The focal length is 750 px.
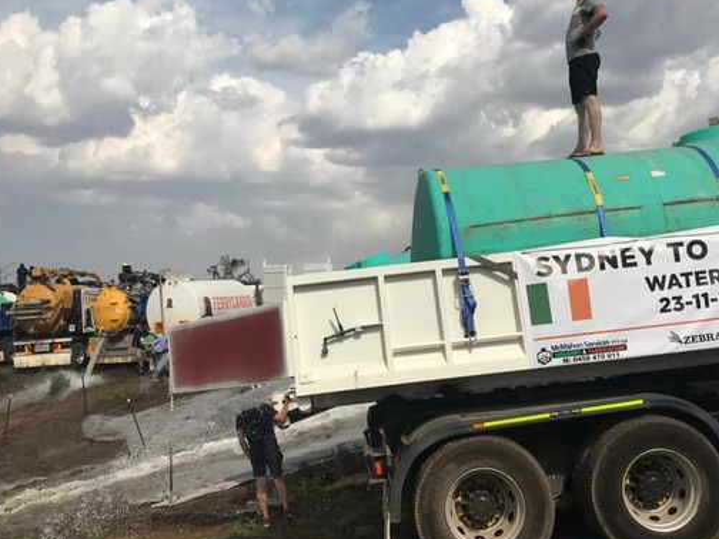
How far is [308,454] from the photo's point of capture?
10.5 meters

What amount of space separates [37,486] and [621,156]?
1042 centimetres

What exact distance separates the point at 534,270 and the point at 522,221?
45cm

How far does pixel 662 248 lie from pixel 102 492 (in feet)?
27.0

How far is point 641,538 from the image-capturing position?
17.3 feet

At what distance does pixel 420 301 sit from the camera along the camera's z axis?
5323 mm

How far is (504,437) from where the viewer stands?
5364 millimetres

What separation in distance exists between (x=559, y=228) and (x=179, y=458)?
817cm

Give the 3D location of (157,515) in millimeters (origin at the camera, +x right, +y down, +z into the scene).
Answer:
(-2317, 2827, 8837)

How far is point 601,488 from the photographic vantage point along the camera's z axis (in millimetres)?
5286

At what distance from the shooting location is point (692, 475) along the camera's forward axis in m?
5.32

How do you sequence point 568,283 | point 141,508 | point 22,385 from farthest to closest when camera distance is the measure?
point 22,385 → point 141,508 → point 568,283

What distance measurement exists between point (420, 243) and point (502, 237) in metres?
0.78

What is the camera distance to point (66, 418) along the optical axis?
1724 cm

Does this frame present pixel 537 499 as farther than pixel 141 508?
No

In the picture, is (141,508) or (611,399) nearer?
(611,399)

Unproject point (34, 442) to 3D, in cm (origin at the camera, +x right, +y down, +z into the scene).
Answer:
(-658, 351, 1565)

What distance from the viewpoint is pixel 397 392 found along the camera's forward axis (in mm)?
5463

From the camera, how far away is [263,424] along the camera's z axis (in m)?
8.23

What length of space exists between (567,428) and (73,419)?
14.0 meters

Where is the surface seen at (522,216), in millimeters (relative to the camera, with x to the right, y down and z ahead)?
(1217, -398, 5557)

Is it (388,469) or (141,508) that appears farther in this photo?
(141,508)

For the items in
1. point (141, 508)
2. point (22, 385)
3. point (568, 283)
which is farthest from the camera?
point (22, 385)
